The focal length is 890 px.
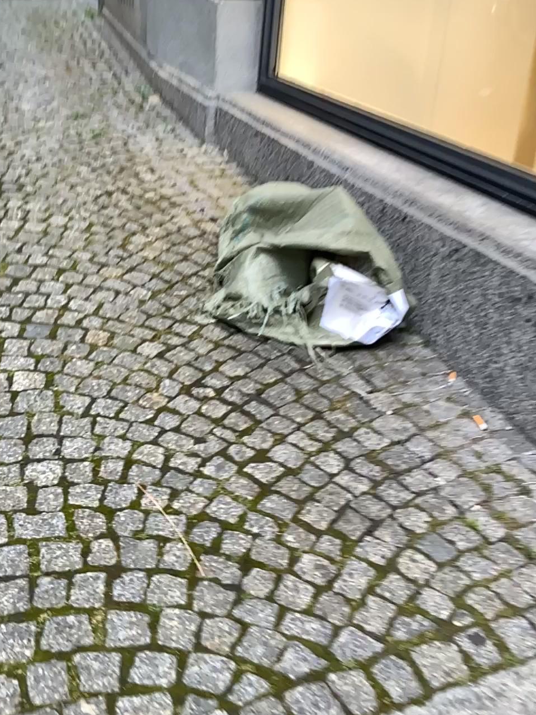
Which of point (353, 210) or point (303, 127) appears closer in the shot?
point (353, 210)

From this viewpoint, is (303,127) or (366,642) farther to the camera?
(303,127)

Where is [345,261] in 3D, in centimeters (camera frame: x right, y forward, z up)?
(16, 188, 20)

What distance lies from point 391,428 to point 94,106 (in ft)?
6.55

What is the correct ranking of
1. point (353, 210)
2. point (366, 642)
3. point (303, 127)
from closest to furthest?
point (366, 642), point (353, 210), point (303, 127)

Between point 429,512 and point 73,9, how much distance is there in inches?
155

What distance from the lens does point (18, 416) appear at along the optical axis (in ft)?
5.06

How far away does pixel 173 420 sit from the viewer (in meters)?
1.59

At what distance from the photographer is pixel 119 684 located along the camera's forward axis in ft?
3.60

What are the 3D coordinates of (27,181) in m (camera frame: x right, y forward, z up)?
(-0.68, 2.47, 0.50)

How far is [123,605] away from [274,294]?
2.73 ft

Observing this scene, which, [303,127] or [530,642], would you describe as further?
[303,127]

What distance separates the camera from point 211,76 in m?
3.02

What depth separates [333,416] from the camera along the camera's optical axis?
164 centimetres

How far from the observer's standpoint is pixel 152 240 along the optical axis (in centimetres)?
222

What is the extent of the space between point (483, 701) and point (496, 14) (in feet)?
7.48

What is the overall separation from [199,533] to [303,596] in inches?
7.1

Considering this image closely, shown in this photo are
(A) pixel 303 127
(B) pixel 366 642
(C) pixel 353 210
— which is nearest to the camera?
(B) pixel 366 642

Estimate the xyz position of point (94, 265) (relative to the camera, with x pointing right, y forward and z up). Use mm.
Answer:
(-407, 2070, 215)

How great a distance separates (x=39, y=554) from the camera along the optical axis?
4.15ft

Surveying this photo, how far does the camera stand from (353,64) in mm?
3066

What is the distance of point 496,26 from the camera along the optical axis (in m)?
2.80

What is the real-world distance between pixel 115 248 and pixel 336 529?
1.05 m
